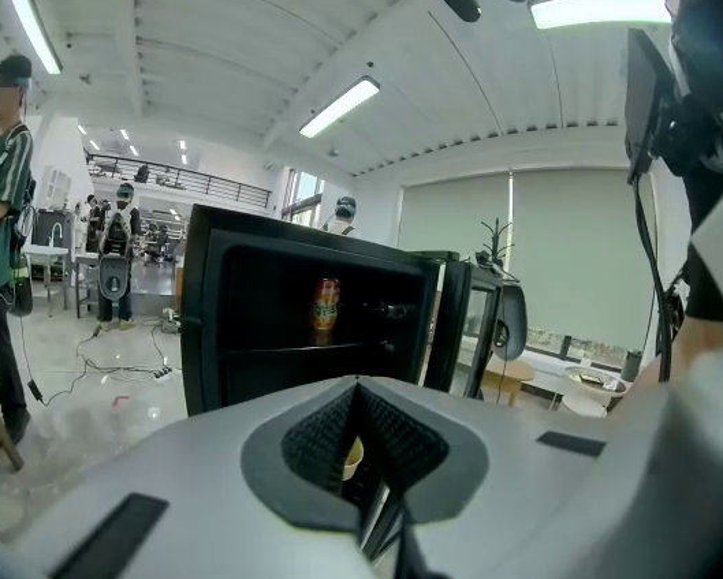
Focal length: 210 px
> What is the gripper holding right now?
The gripper doesn't appear to be holding anything.
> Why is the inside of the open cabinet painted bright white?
The inside of the open cabinet is actually black, not bright white.
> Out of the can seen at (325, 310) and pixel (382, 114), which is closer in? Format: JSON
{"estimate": "can seen at (325, 310)"}
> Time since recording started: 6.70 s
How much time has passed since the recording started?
6.70 s have passed since the recording started.
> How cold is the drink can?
The photo can't show the can's temperature, so I can't tell.
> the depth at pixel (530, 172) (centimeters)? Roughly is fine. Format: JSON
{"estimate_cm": 192}
